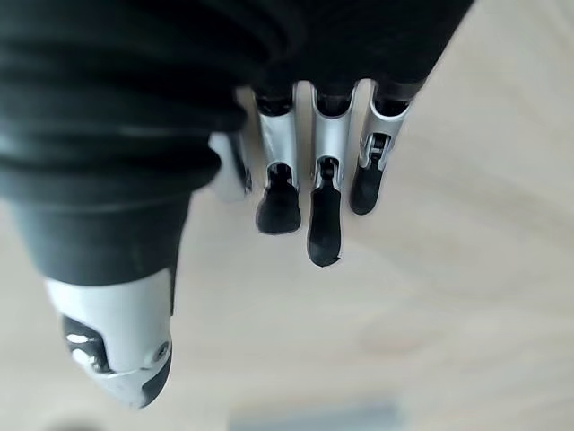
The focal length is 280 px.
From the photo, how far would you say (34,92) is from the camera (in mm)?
36

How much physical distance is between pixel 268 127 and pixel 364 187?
75 mm

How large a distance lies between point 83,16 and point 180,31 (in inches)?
0.66

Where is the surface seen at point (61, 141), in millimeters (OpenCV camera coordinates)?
(-29, -12, 39)

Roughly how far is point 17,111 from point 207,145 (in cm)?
3.0

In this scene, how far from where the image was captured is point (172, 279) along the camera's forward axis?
87 mm

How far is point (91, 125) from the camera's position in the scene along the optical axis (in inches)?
1.58

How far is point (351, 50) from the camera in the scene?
0.273ft

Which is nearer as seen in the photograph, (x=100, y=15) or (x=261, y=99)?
(x=100, y=15)

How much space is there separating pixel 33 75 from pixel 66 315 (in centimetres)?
4.8

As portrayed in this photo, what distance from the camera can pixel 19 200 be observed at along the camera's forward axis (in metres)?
0.043

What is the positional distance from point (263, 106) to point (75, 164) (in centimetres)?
9.3

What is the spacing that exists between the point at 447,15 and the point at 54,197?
0.089 m

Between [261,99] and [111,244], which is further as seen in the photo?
[261,99]

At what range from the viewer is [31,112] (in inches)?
1.44

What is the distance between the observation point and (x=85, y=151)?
4.0 centimetres

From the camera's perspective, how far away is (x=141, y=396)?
0.285ft

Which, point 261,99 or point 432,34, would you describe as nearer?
point 432,34

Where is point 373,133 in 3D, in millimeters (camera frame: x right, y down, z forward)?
(51, -50, 146)

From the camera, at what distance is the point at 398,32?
6.8cm

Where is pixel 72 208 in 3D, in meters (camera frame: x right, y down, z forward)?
(-0.031, -0.003, 0.044)

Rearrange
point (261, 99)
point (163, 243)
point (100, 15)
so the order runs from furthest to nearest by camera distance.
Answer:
1. point (261, 99)
2. point (163, 243)
3. point (100, 15)

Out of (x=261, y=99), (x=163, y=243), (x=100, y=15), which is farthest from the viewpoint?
(x=261, y=99)
